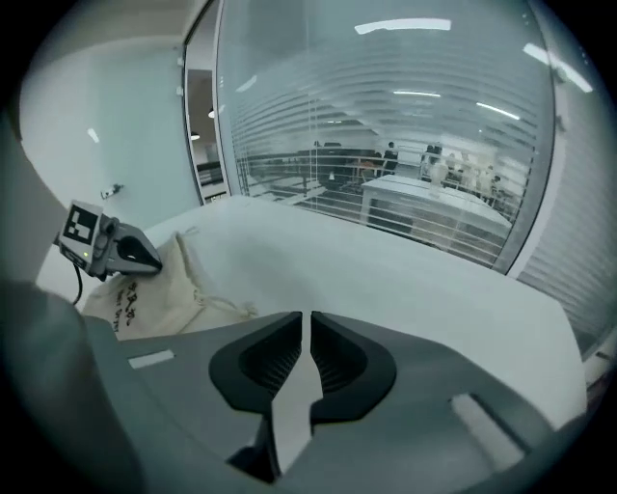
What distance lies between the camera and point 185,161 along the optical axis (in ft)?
3.391

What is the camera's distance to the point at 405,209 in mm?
286

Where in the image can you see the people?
(439,170)

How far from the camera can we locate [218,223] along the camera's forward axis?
40.5cm

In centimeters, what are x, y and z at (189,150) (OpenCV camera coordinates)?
(-114.2, -88.2, 100.8)

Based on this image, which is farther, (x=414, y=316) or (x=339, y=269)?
(x=339, y=269)

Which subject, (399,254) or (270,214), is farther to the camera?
(270,214)

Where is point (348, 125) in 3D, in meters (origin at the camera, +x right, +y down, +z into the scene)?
(0.091, -0.272, 0.280)

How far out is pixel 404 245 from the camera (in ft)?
0.917

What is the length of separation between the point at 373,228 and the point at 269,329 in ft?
1.129

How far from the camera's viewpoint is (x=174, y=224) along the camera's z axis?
408 mm

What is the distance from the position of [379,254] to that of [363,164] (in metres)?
0.208

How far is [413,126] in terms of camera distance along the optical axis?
20.1cm

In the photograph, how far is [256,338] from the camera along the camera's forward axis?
6.1 cm

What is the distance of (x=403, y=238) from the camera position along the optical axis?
0.988 ft

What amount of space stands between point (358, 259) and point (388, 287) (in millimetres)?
74

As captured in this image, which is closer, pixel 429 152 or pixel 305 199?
pixel 429 152

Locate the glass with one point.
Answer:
(386, 126)

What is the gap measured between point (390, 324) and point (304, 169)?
17.04 inches
